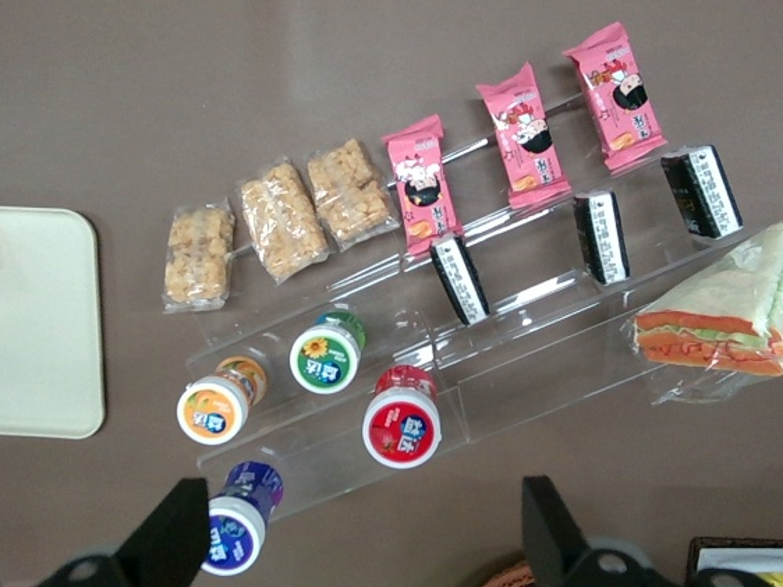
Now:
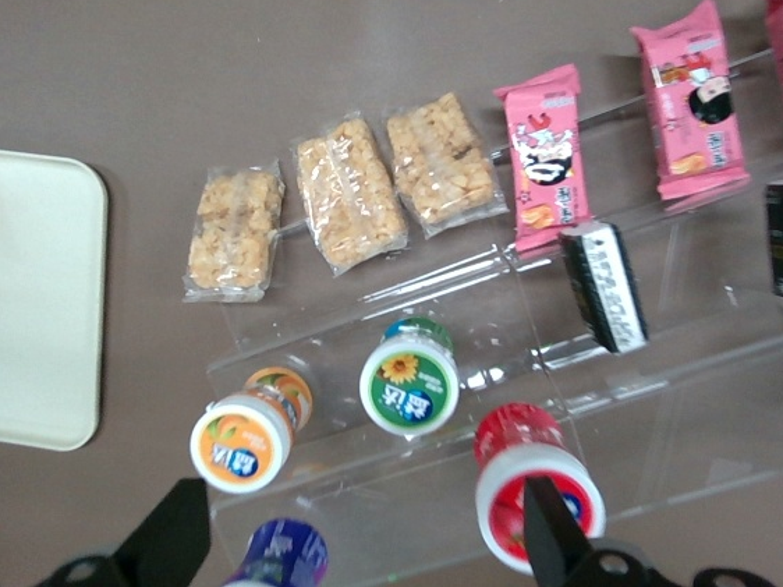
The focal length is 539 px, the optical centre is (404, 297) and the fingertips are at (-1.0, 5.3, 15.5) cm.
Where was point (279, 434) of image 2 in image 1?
[238, 400]
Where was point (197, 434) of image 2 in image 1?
[181, 405]
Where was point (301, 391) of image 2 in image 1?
[257, 372]
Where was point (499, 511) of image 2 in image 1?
[375, 431]
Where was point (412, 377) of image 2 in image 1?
[324, 353]
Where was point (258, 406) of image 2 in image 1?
[223, 383]
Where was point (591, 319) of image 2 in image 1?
[451, 303]
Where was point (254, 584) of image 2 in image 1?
[228, 498]
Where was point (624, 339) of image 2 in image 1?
[472, 315]
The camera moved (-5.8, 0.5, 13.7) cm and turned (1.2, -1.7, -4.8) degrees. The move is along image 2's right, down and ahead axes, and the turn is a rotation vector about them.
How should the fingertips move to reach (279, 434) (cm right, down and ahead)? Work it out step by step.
Match in image 1: (238, 400)
Lens distortion: small
Without the rotation = (238, 400) rotated by (-1.2, 1.7, 4.8) degrees = (246, 397)
Disparity in y = 397 - 434 = -37 px
Pixels from centre = 397 - 297 = 100 px
Depth = (focal length * move down - pixels from centre * move ahead) / disparity = (539 * 0.5 - 100 * 13.7) / (-37) = (269.5 - 1370) / (-37) = -1100.5 / (-37) = 29.7 cm
Right of the camera = (x - centre x) * depth / focal length = (279 - 404) * 29.7 / 539 = -6.9 cm
Down from the camera = (y - centre y) * depth / focal length = (434 - 297) * 29.7 / 539 = 7.5 cm
From the fingertips = (right, down, depth) - fingertips = (-6.9, 7.5, 29.7) - (-1.0, 5.3, 15.5) = (-5.9, 2.2, 14.2) cm
Between the fingers? no
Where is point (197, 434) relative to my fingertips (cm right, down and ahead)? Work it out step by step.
Match in image 1: (181, 405)
Lens distortion: small
Without the rotation = (181, 405) rotated by (-1.2, 1.7, 4.8) degrees = (190, 397)
Disparity in y = 397 - 434 = -37 px
Pixels from centre = 397 - 297 = 100 px
Depth = (focal length * move down - pixels from centre * move ahead) / disparity = (539 * 0.5 - 100 * 13.7) / (-37) = (269.5 - 1370) / (-37) = -1100.5 / (-37) = 29.7 cm
Right of the camera = (x - centre x) * depth / focal length = (197 - 404) * 29.7 / 539 = -11.4 cm
Down from the camera = (y - centre y) * depth / focal length = (434 - 297) * 29.7 / 539 = 7.5 cm
From the fingertips = (right, down, depth) - fingertips = (-11.4, 7.5, 29.7) - (-1.0, 5.3, 15.5) = (-10.4, 2.2, 14.2) cm
Between the fingers? no
